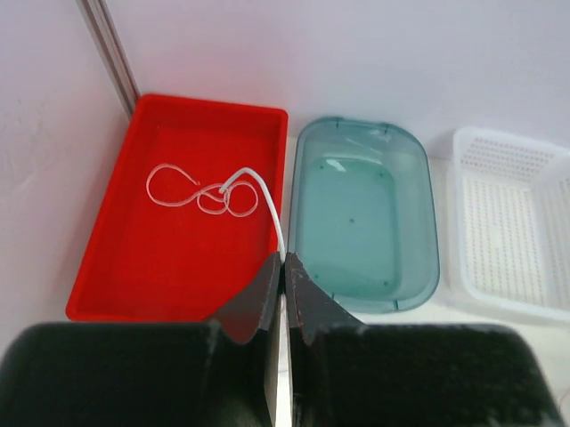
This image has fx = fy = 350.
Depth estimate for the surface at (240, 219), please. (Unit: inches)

around 26.1 inches

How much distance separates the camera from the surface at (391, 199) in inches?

around 28.1 inches

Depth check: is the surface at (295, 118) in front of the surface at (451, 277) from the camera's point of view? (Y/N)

N

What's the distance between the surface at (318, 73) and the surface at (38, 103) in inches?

around 16.9 inches

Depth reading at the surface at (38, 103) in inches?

around 18.3 inches

